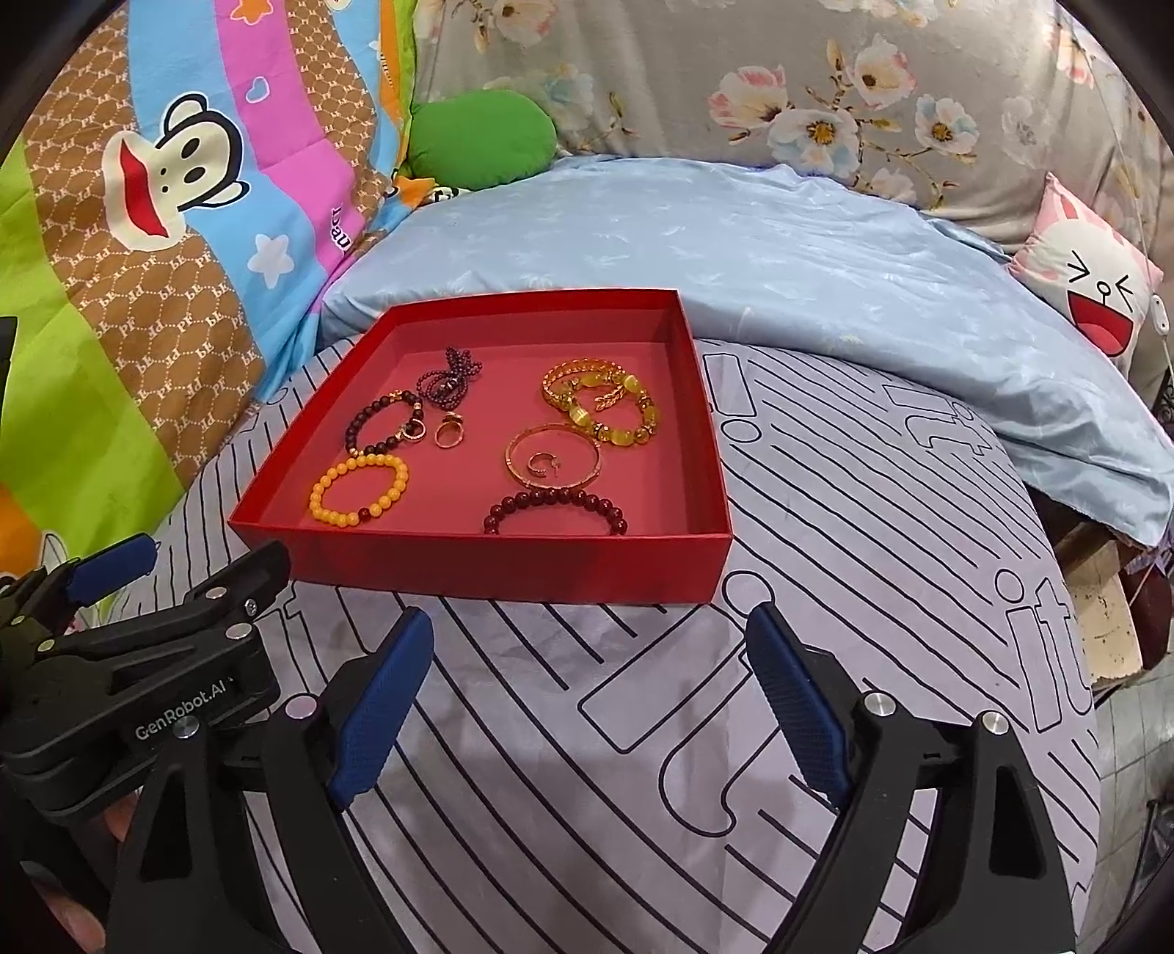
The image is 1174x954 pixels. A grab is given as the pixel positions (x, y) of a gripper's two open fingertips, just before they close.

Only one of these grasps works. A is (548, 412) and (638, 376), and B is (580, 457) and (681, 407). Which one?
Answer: A

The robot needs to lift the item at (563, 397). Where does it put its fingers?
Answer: [[546, 422], [644, 379]]

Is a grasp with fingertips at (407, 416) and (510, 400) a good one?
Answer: No

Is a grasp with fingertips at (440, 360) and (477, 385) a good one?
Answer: Yes

